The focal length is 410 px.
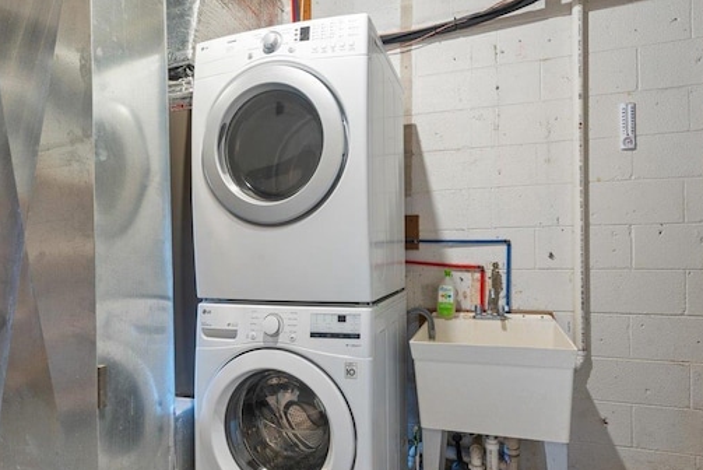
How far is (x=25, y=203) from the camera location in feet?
4.03

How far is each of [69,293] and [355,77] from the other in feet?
3.52

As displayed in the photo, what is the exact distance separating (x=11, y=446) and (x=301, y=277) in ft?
3.37

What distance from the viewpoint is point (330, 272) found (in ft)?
4.33

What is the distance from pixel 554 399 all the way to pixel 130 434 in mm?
1369

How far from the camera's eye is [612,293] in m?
1.81

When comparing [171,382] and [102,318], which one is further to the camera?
[171,382]

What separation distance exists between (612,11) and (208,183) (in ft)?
6.29

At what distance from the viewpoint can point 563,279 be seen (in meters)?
1.87

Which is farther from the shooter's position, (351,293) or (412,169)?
(412,169)

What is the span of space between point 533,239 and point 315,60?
1.27 metres

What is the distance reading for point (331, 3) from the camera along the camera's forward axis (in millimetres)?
2273

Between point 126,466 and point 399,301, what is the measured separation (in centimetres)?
111

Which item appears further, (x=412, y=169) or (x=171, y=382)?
(x=412, y=169)

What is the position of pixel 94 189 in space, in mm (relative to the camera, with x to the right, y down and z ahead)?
(-728, -127, 1165)

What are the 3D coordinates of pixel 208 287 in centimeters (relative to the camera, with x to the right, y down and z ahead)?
(-51, 19, 145)

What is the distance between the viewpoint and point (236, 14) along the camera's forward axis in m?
1.98

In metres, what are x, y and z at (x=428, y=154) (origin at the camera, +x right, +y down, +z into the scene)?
(0.39, -0.40, 2.08)

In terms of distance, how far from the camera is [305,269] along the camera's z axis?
1341mm

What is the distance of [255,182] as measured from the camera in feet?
4.83

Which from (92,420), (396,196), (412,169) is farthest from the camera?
(412,169)

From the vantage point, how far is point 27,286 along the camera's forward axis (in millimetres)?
1219

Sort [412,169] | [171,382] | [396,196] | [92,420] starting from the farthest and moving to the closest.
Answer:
[412,169]
[396,196]
[171,382]
[92,420]
